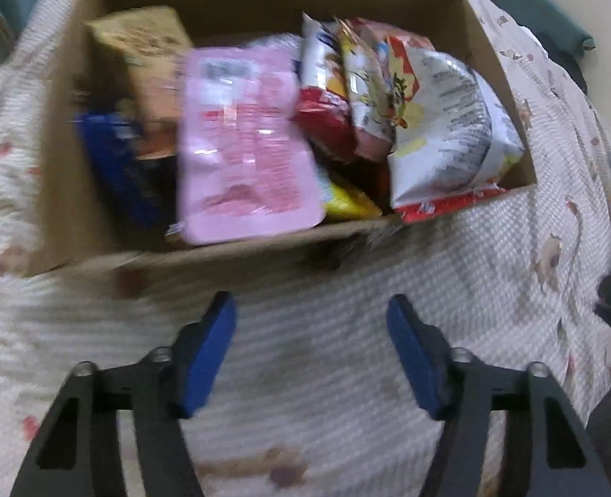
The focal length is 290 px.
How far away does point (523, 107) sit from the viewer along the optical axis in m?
0.29

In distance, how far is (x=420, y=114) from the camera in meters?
0.12

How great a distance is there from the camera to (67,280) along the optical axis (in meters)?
0.13

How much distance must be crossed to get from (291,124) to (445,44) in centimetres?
18.6

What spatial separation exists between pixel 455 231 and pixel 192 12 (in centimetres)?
27.2

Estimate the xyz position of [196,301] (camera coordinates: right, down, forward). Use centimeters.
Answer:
(-6.3, 3.2, 15.7)

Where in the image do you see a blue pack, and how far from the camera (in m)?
[117,163], 0.118 m

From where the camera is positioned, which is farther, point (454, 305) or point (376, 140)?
point (454, 305)

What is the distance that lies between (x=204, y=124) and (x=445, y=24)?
0.749ft

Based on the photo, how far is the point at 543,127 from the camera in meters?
0.29

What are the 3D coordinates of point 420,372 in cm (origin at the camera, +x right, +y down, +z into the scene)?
(3.5, 3.8, 7.7)

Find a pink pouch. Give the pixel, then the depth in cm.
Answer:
(243,145), 12.1 cm

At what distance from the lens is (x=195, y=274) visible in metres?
0.16

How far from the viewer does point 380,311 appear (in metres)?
0.18

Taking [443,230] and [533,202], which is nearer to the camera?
[443,230]

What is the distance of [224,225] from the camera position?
0.378 ft

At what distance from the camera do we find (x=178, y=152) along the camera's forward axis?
11.5 cm

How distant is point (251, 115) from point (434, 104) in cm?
8.7

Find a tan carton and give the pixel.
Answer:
[145,60]
